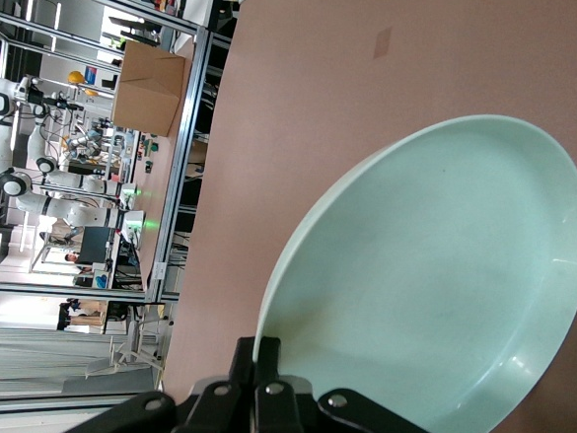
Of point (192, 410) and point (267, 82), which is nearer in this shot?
point (192, 410)

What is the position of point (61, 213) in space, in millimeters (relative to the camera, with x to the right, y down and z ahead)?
(-1231, -16, 2043)

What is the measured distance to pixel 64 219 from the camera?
2055 mm

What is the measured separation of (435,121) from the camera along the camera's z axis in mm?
312

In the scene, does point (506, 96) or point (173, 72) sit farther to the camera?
point (173, 72)

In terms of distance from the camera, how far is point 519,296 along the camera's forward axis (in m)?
0.199

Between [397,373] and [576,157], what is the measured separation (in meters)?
0.156

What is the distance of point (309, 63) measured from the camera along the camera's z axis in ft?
1.779

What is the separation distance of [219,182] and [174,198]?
875 mm

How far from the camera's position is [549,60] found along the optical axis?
236mm

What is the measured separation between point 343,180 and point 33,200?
7.531ft

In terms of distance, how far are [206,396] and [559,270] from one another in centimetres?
18.5

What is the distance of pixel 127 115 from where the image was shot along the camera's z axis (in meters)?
1.717

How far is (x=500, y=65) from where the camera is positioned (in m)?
0.265

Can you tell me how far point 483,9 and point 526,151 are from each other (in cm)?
18.5

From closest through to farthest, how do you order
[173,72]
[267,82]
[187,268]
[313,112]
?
[313,112]
[267,82]
[187,268]
[173,72]

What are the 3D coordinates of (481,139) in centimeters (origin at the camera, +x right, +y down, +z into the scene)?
(7.7, -3.1, 15.2)

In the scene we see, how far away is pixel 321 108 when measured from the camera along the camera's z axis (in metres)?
0.493

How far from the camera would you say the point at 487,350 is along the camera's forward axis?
206 mm

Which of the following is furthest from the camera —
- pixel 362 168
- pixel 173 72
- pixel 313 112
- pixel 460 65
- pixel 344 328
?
pixel 173 72

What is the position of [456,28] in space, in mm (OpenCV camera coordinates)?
(135, -152, 306)

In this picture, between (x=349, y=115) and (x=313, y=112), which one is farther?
(x=313, y=112)

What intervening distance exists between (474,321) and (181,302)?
3.091ft
